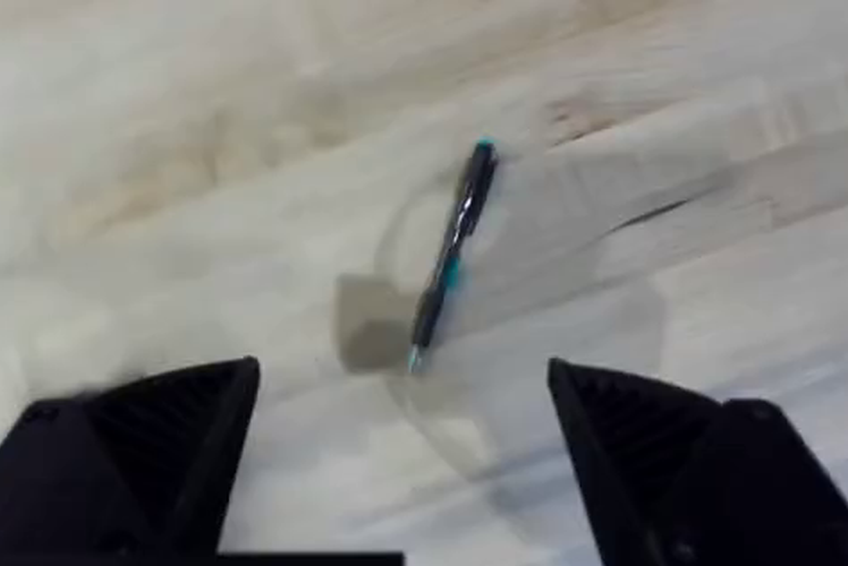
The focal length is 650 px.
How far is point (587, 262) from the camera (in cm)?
39.6
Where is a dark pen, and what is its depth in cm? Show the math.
Location: (451, 260)
Edges: (413, 368), (489, 141)
Span in the image = sqrt((489 - 413)^2 + (368 - 141)^2) = 239 px
Actual span ≈ 14.4 cm
Distance = focal length * actual span / span in the image = 650 * 14.4 / 239 = 39.2 cm
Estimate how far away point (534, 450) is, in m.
0.41
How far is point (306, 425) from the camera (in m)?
0.41
